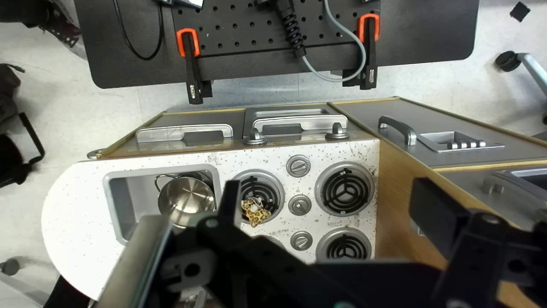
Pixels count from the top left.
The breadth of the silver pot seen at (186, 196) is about 5 inches.
